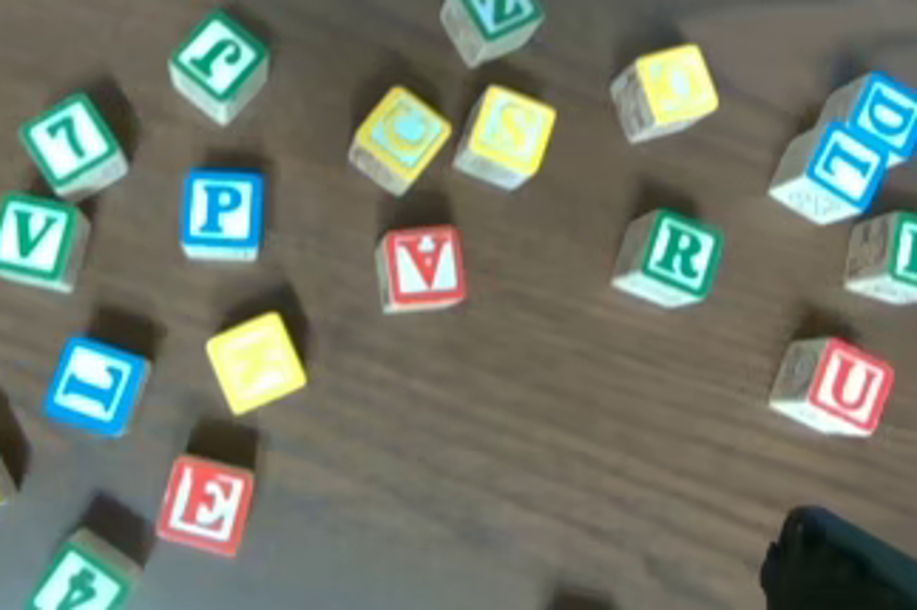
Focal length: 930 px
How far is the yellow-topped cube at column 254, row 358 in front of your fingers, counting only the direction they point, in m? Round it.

0.22 meters

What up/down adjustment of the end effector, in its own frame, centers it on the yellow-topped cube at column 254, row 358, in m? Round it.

0.12 meters down

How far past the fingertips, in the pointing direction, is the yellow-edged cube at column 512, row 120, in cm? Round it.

29 centimeters

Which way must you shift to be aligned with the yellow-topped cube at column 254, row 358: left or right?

Left

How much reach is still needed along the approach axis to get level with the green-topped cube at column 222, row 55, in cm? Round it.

29 centimeters

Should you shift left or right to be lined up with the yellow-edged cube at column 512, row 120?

Right

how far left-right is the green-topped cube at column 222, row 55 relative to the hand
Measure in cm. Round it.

4 centimeters left

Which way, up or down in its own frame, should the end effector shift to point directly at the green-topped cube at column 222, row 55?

Down

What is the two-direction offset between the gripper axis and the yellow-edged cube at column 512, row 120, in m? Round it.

0.07 meters right, 0.05 meters down

